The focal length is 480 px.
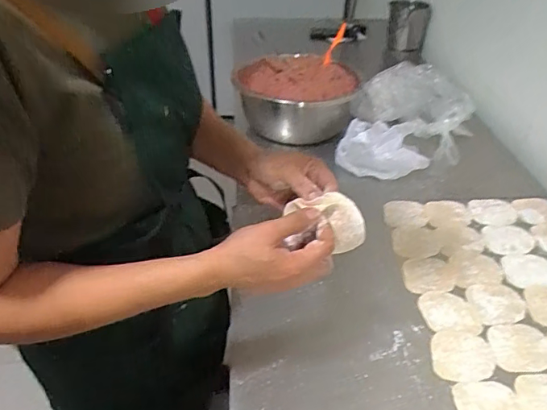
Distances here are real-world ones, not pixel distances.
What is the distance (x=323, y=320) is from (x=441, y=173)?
424 mm

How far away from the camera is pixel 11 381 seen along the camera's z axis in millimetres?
1360

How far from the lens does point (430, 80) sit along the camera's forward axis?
1.035 metres

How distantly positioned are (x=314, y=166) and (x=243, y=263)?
0.496ft

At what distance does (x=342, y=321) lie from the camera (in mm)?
644

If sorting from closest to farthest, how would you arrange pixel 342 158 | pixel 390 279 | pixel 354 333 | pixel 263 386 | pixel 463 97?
1. pixel 263 386
2. pixel 354 333
3. pixel 390 279
4. pixel 342 158
5. pixel 463 97

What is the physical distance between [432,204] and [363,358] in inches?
13.90

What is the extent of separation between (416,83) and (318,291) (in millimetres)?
582

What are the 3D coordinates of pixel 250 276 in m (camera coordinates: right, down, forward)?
(-0.022, 0.067, 0.446)

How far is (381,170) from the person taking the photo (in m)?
0.890

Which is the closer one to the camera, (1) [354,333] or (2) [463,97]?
(1) [354,333]

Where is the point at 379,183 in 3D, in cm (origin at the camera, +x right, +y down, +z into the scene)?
(19.7, -4.1, 88.5)

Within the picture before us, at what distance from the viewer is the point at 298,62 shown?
40.01 inches

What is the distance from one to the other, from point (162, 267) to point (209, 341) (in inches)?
13.70

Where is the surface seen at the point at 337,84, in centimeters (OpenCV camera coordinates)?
(13.7, -25.7, 102.3)

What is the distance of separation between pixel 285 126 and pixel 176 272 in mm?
598

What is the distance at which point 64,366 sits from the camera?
0.705 metres

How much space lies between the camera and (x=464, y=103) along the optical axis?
1027 millimetres

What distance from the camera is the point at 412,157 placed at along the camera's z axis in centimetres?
87.2

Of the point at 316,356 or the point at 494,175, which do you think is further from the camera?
the point at 494,175

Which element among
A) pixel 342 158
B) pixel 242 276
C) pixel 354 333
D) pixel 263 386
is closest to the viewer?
pixel 242 276

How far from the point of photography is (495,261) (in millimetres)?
737

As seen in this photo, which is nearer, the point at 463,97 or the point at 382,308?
the point at 382,308
